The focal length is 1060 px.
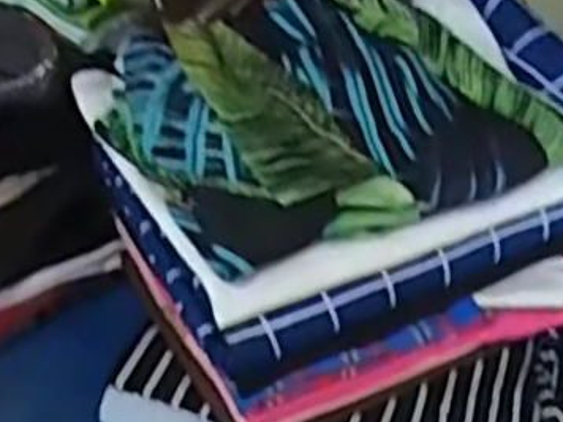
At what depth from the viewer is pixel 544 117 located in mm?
627

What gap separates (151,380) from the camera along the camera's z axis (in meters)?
0.654

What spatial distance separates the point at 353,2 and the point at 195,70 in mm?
127

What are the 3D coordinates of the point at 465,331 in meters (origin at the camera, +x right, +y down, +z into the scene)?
(0.112, 0.073, 0.641)

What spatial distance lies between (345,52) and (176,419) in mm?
247

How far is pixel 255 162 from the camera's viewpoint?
57.7 cm

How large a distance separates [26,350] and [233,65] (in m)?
0.230

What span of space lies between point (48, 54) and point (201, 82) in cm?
11.7

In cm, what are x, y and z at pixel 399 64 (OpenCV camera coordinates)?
(7.3, -9.1, 65.4)

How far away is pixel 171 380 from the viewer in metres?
0.655

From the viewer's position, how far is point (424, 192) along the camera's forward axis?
1.879ft

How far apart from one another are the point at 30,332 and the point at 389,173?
0.916ft

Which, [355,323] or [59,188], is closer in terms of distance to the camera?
[355,323]

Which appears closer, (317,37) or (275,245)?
(275,245)

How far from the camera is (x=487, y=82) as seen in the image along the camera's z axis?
65.6 centimetres

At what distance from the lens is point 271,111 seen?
0.613m

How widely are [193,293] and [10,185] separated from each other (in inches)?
6.40

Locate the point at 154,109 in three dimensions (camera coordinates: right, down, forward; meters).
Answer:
(-0.073, -0.058, 0.615)

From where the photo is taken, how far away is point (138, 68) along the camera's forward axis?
0.643m

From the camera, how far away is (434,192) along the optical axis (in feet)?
1.886

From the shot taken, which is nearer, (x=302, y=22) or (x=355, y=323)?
(x=355, y=323)
